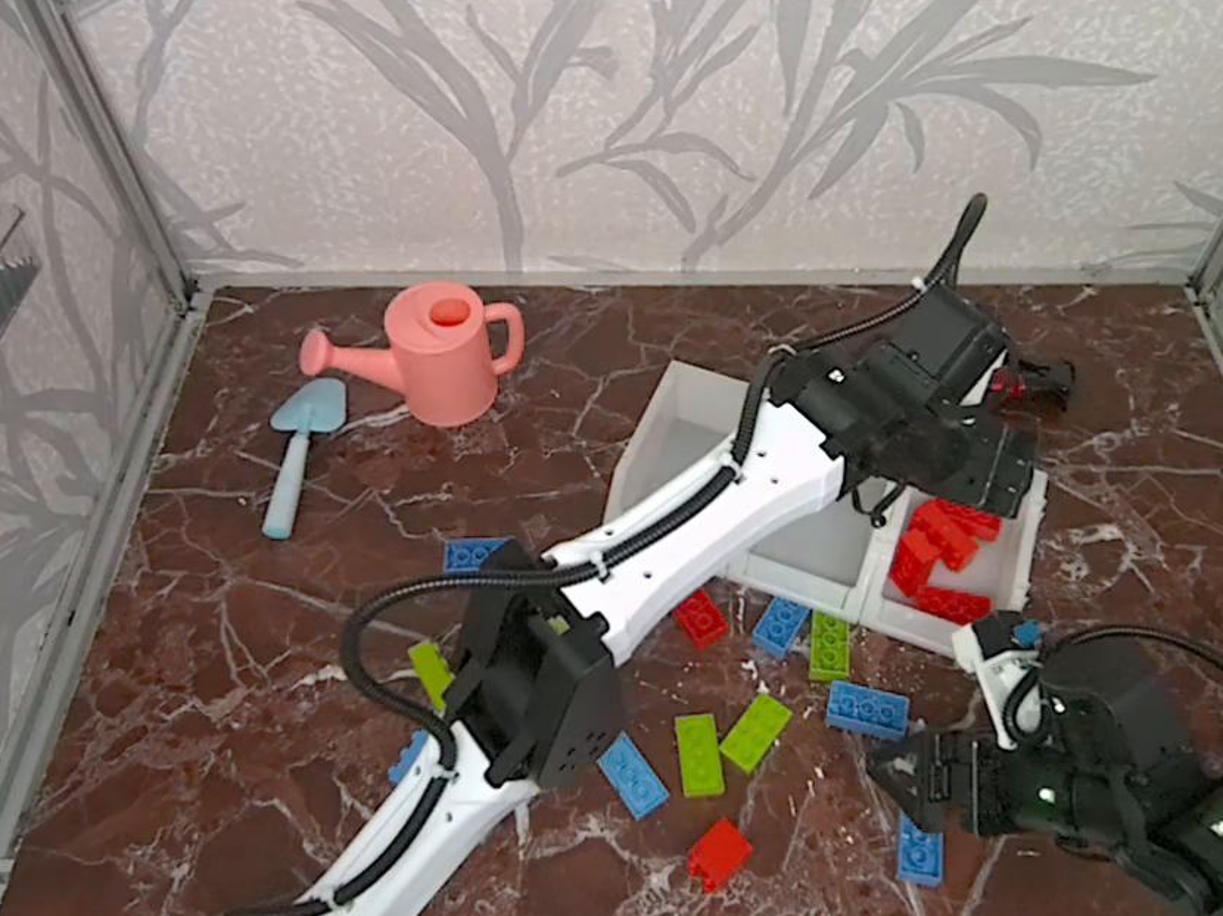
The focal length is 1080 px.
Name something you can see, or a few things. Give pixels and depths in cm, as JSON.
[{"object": "red lego", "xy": [722, 848], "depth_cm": 81.7}, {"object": "green lego centre upright", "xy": [699, 754], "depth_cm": 88.5}, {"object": "blue lego under bins", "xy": [777, 628], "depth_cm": 94.2}, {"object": "green lego under bins", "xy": [830, 632], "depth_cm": 93.9}, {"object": "green lego centre tilted", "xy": [752, 732], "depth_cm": 89.1}, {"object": "pink watering can", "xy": [448, 351], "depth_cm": 102.6}]
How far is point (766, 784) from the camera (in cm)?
87.3
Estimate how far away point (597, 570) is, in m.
0.580
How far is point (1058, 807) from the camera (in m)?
0.692
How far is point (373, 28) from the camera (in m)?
1.030
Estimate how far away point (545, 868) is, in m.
0.836
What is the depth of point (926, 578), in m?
0.971
